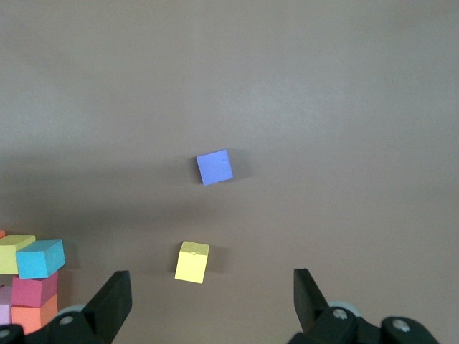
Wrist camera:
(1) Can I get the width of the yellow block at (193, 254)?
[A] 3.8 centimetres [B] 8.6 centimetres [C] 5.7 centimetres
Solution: [C]
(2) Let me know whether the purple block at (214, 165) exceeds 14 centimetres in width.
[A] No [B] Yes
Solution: [A]
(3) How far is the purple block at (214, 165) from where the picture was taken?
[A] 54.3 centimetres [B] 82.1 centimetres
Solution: [A]
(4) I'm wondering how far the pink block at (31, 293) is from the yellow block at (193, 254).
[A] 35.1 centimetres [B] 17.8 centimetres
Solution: [A]
